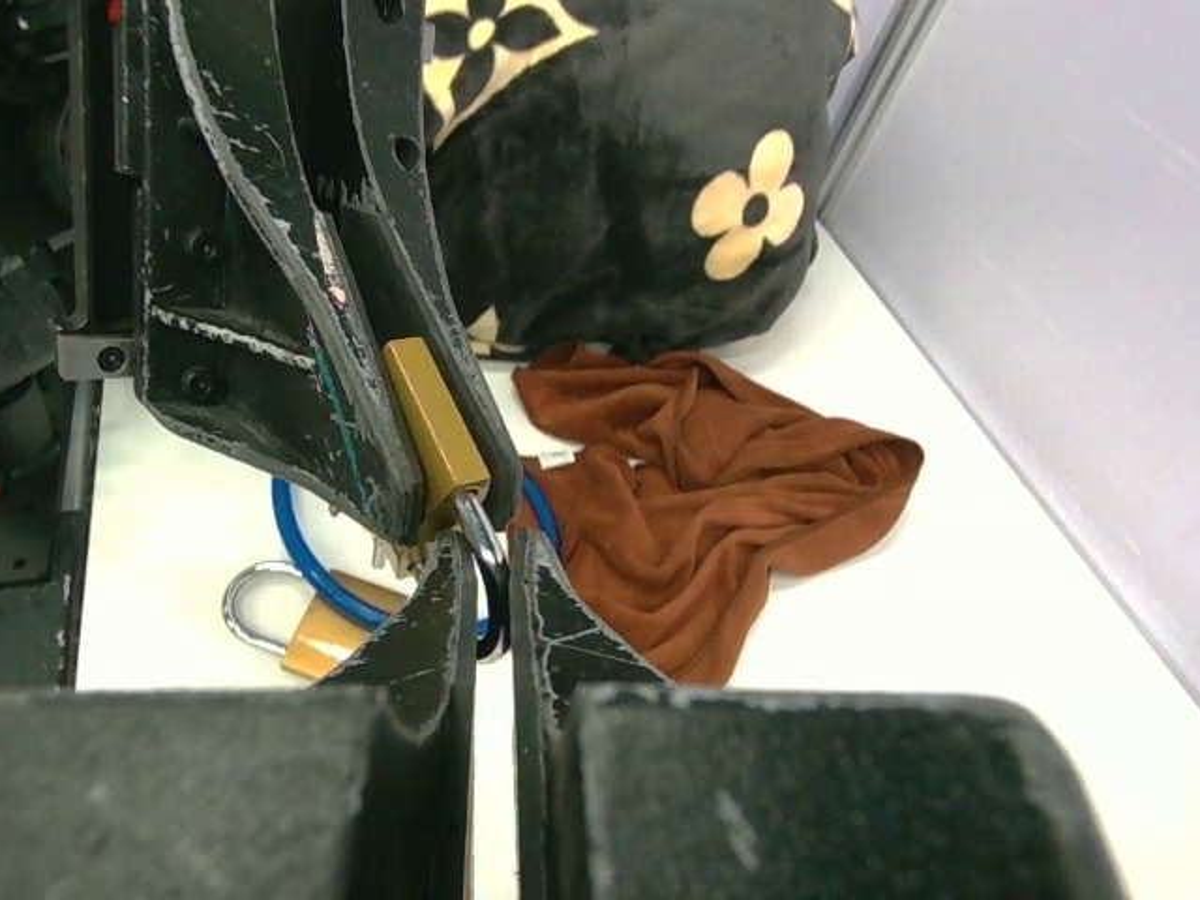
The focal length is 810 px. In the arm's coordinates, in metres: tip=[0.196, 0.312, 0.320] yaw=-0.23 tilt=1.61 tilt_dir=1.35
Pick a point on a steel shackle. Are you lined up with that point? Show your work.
Steel shackle: pixel (486, 535)
Where the gripper would land if lowered vertically: (497, 543)
Error right in the picture ≈ -0.004 m
Error up in the picture ≈ -0.008 m
Picture right, in the arm's axes = (cos(yaw), sin(yaw)) = (cos(-0.23), sin(-0.23)) = (0.974, -0.228)
Picture up, in the arm's axes = (-sin(yaw), cos(yaw)) = (0.228, 0.974)
Move = error right * picture right + error up * picture up = -0.004 * (0.974, -0.228) + (-0.008) * (0.228, 0.974) = (-0.006, -0.007) m
Goal = tip + move = (0.196, 0.312) + (-0.006, -0.007) = (0.190, 0.305) m
Length of the move = sqrt((-0.006)^2 + (-0.007)^2) = 0.009 m
Lined up (within 0.02 m)? 0.009 < 0.02, so yes
